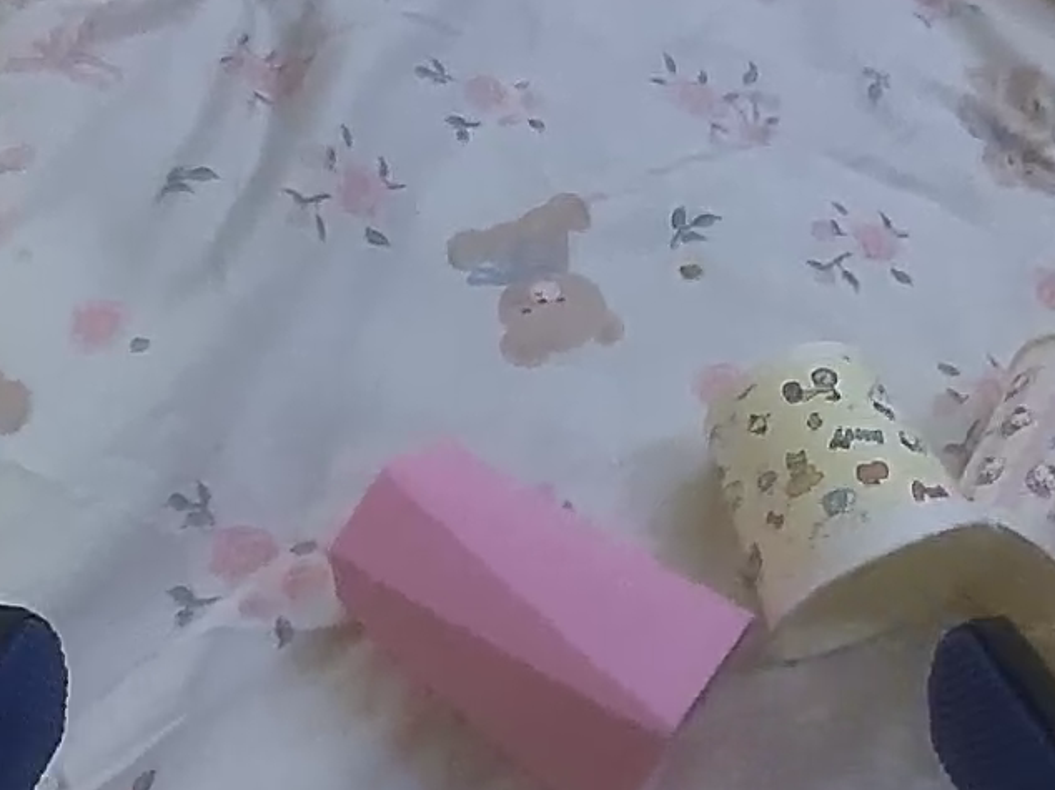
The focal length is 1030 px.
Determine whether the pink box is wider than 0.9 in.
Options: No | Yes
Answer:
Yes
Measure the cup at x=862, y=539 to the pink box at x=520, y=614, straight line.
Options: 3.4 in | 6.4 in | 1.8 in | 12.3 in
Answer:
3.4 in
